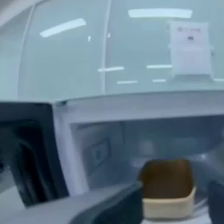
| the point at (93, 108) distance to camera | 16.9 centimeters |
| estimated depth of the point at (170, 24) | 84.6 centimeters |
| the point at (64, 121) → the point at (86, 105) length | 3.9 centimeters |
